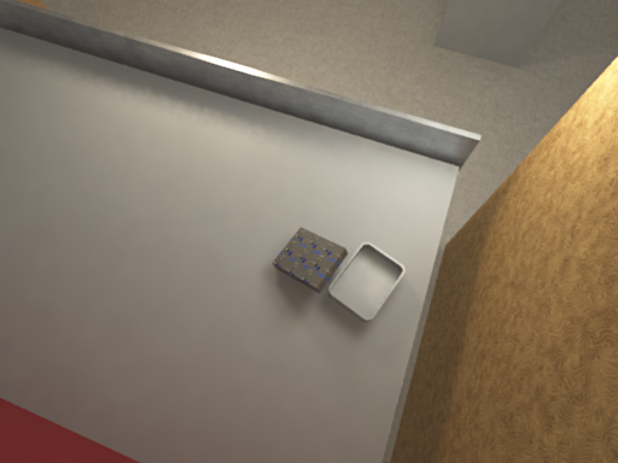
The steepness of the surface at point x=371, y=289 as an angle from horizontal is 0 deg.
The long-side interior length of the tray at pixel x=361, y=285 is 7.3 in.
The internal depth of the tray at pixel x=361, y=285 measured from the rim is 1.5 in.
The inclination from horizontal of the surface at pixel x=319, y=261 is 22 deg.
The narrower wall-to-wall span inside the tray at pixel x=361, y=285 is 5.4 in.
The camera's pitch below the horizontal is 67 deg.
